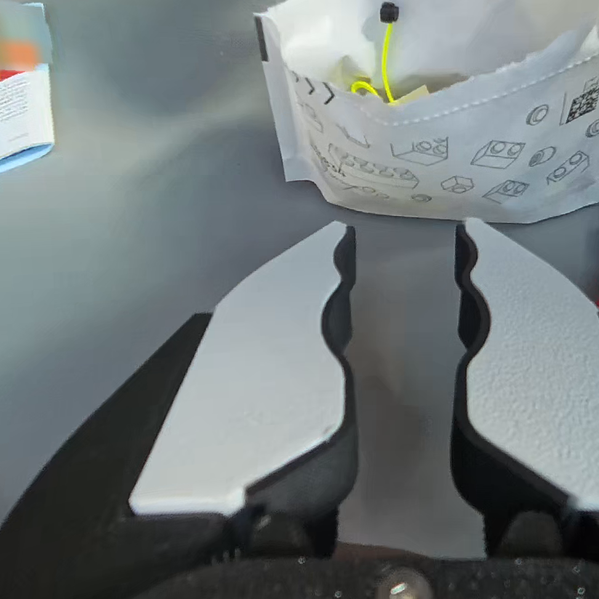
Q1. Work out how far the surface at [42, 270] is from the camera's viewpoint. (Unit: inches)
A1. 9.7 inches

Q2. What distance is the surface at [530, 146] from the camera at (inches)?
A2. 5.5 inches

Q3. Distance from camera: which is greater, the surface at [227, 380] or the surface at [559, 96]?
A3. the surface at [559, 96]

